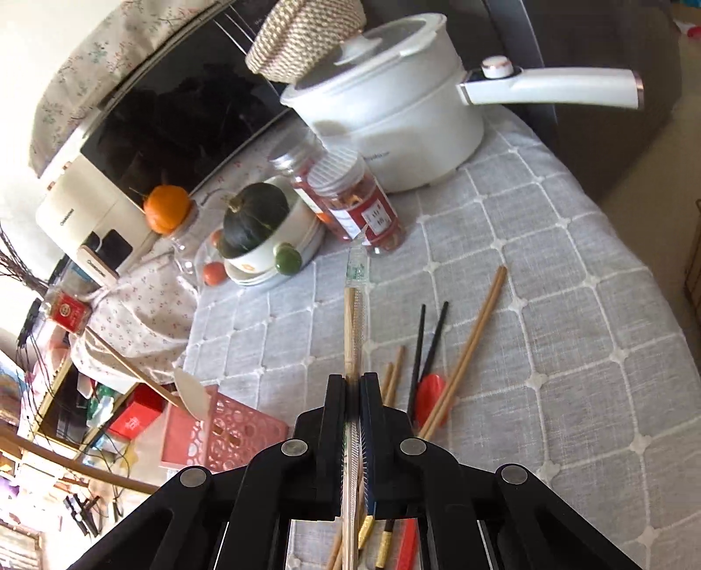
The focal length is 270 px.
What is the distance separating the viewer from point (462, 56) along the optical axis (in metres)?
0.40

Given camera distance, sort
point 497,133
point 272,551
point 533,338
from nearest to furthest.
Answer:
point 272,551
point 533,338
point 497,133

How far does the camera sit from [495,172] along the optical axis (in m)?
0.34

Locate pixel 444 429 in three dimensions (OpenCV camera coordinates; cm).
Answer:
(7.4, 10.7, 23.0)

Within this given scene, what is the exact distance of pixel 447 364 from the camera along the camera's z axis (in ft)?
0.85

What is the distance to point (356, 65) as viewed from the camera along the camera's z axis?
267mm

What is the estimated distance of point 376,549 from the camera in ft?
0.64

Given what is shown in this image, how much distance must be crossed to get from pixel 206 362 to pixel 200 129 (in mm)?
415

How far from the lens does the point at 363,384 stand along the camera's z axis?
109mm

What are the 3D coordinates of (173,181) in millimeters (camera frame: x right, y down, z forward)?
(-341, -216, 519)

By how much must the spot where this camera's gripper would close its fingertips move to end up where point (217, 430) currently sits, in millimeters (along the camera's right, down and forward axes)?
(-110, 75, 100)

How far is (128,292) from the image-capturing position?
0.60 metres

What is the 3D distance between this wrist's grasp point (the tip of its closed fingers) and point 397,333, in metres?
0.18

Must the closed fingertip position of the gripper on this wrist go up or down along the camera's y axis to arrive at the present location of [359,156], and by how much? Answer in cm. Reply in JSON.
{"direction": "up", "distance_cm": 16.9}

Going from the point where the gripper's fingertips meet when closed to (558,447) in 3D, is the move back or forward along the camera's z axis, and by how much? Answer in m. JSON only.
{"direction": "forward", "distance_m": 0.045}

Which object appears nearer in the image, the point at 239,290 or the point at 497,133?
the point at 497,133

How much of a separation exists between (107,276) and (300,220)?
19.16 inches

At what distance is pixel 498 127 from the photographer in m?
0.38

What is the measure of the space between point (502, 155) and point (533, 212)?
11.3 centimetres

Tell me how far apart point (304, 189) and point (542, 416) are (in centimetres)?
32.3

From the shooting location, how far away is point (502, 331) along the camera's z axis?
24.9 centimetres

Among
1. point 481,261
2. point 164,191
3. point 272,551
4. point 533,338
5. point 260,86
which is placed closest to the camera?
point 272,551

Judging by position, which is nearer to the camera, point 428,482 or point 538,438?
point 428,482

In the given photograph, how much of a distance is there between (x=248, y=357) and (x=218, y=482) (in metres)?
0.34

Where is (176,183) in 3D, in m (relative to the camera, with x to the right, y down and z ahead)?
(-0.337, -0.213, 0.524)

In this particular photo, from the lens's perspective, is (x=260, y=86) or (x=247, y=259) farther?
(x=260, y=86)

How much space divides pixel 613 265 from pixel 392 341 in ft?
0.73
